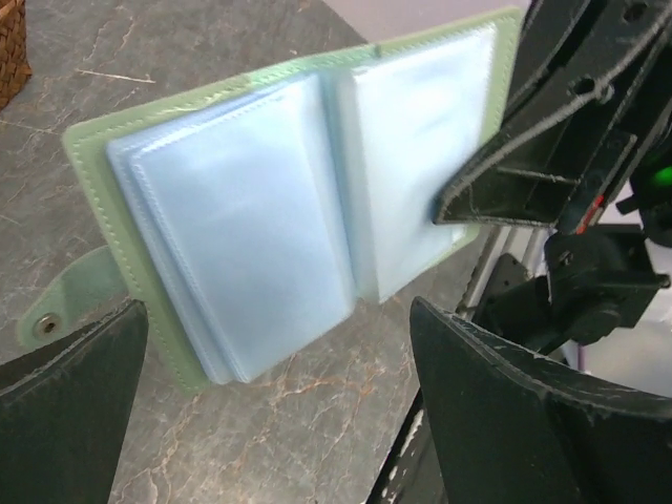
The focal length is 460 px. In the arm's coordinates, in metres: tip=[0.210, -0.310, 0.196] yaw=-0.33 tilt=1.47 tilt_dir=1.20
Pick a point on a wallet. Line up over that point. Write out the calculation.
Wallet: pixel (265, 179)
Spot straight below the gripper: (264, 323)
Error right in the picture ≈ -0.015 m
Error up in the picture ≈ 0.030 m
Picture right, in the arm's axes = (cos(yaw), sin(yaw)) = (cos(-0.33), sin(-0.33)) = (0.946, -0.324)
Picture up, in the arm's axes = (-sin(yaw), cos(yaw)) = (0.324, 0.946)
Move = error right × picture right + error up × picture up = -0.015 × (0.946, -0.324) + 0.030 × (0.324, 0.946) = (-0.004, 0.033) m
New position = tip + move = (0.210, -0.310) + (-0.004, 0.033) = (0.206, -0.277) m
Length of the move = √((-0.004)² + 0.033²) = 0.033 m
Lined up already (within 0.02 m)? 0.033 ≥ 0.02, so no
